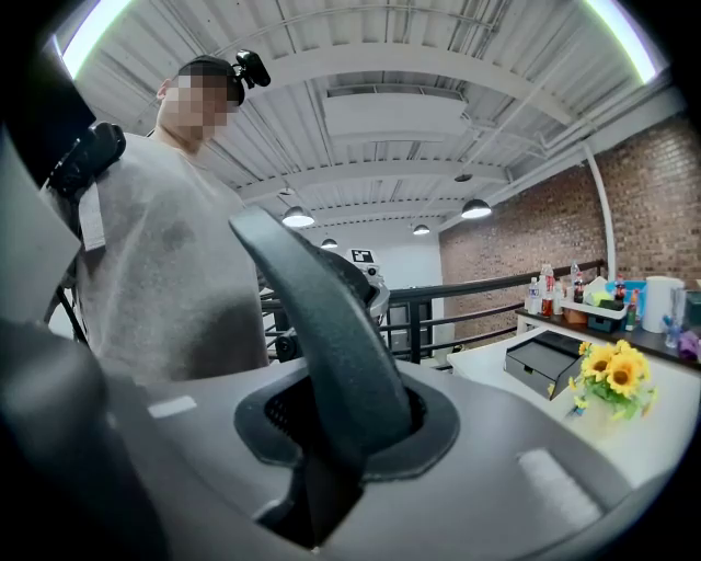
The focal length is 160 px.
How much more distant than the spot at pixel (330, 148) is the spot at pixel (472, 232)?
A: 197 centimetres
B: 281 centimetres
A
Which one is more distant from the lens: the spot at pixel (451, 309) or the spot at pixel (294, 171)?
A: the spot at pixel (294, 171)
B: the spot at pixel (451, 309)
B
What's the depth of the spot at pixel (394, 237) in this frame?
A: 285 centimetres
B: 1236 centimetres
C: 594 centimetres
C
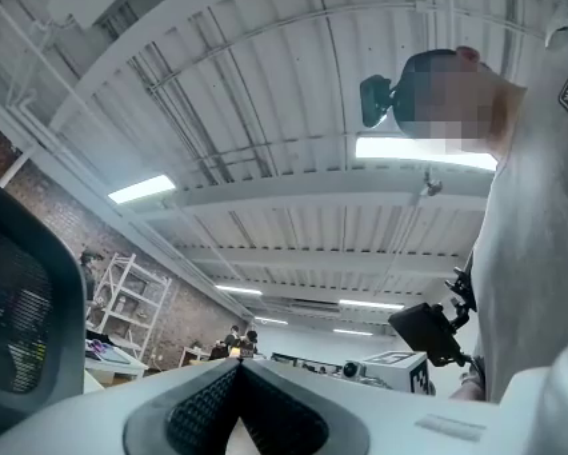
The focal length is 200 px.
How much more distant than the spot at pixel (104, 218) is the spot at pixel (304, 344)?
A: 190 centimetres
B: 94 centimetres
A
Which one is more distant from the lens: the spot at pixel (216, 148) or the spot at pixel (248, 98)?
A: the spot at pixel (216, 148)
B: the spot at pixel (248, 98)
A
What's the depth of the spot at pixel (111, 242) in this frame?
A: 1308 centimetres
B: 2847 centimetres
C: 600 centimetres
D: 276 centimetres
D
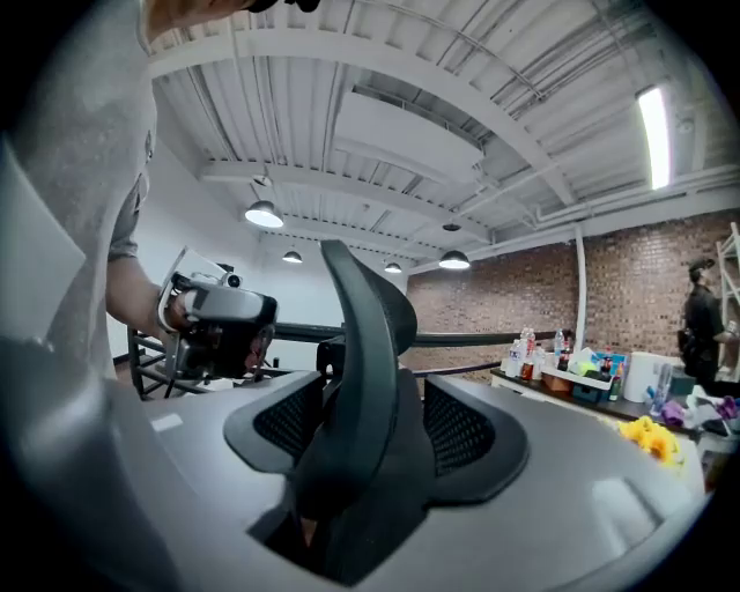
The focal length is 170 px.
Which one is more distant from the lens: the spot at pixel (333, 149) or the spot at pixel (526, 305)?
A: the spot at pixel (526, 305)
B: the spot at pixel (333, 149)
A
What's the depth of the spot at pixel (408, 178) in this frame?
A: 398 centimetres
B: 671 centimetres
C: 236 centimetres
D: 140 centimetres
C
